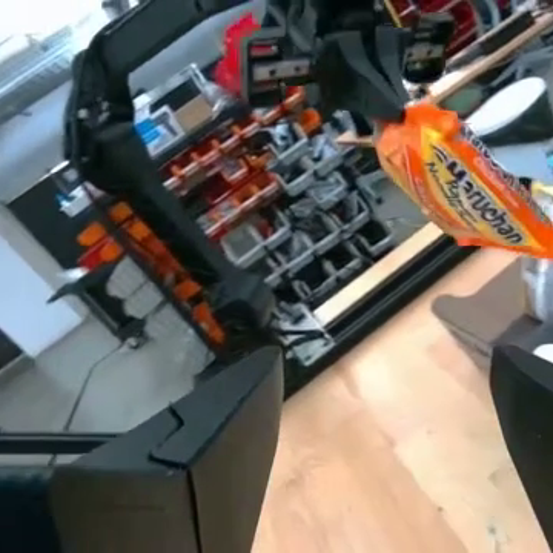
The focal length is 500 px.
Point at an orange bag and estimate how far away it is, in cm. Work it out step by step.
Position in the image: (438, 163)
Endpoints: (438, 224), (498, 166)
Size in pixels = √((498 − 438)² + (224 − 166)²) = 83 px
Actual size ≈ 5.7 cm
Distance from the camera = focal length × actual size ÷ size in pixels = 500 × 5.7 ÷ 83 = 34.3 cm
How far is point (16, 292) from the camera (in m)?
4.62
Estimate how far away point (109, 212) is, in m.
2.46
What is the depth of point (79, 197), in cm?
241.6
